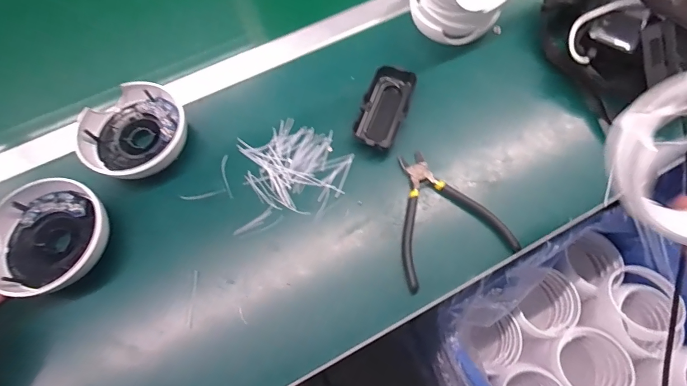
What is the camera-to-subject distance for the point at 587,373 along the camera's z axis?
69.2 cm

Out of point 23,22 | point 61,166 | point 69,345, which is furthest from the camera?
point 23,22

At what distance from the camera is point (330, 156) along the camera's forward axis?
17.13 inches

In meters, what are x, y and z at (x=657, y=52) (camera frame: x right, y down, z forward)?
(0.354, -0.159, 0.425)

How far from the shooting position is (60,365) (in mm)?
364

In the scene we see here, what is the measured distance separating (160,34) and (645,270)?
1.33m

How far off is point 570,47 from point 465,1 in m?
0.13

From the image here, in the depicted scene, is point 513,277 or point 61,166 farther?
point 513,277

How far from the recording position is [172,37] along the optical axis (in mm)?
1171

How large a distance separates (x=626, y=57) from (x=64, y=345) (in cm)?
67.9

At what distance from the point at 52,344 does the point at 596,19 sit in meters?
0.69

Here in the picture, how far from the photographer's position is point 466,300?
54.0 centimetres

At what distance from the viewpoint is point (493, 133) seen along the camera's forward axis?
0.52 metres

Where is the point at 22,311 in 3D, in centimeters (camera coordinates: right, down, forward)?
(-32.5, 12.0, 37.5)

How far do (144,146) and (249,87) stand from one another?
143 millimetres

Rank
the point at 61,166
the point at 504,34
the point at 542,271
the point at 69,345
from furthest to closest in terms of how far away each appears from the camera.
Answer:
1. the point at 542,271
2. the point at 504,34
3. the point at 61,166
4. the point at 69,345

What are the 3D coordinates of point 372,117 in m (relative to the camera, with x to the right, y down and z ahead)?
(0.034, -0.092, 0.449)

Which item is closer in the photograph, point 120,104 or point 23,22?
point 120,104

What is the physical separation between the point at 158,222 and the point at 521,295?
20.28 inches

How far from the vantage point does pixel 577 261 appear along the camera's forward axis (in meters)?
0.73

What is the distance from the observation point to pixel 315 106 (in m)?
0.47

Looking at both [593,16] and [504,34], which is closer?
[593,16]

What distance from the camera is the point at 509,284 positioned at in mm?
554
